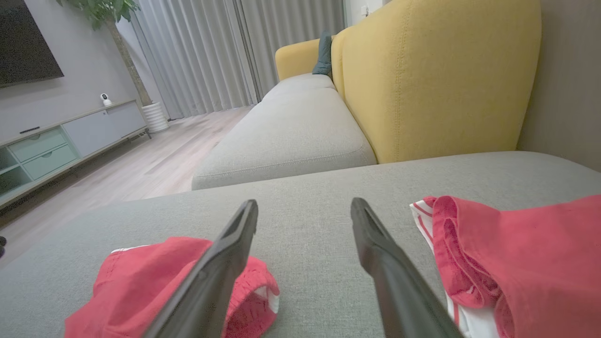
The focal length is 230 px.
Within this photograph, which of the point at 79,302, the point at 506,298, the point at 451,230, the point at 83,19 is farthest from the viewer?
the point at 83,19

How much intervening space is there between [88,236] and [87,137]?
2.390 metres

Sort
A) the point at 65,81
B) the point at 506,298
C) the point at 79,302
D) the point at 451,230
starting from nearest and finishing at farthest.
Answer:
the point at 506,298 → the point at 451,230 → the point at 79,302 → the point at 65,81

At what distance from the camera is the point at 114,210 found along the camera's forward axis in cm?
51.3

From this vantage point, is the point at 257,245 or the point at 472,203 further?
the point at 257,245

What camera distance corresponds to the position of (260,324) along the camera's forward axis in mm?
207

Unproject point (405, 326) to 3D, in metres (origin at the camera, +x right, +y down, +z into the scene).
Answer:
(0.027, 0.036, 0.058)

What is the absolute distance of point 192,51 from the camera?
11.185 ft

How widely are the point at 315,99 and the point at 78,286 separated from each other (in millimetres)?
1146

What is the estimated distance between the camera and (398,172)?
406mm

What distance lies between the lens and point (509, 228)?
0.220 metres

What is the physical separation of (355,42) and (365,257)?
0.994 metres

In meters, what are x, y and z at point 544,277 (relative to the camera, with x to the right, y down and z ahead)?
(0.179, 0.067, 0.161)

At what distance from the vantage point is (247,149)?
725mm

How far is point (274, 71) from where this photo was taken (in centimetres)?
351.5

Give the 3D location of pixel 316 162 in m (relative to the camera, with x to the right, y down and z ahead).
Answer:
(0.041, -0.070, 0.637)

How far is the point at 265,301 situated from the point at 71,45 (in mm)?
3680

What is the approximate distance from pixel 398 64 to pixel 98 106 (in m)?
3.440

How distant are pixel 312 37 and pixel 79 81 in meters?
2.912

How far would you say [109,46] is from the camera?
2.843 metres

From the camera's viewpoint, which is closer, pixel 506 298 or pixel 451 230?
pixel 506 298

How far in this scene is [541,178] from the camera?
330 millimetres

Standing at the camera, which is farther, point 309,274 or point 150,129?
point 150,129
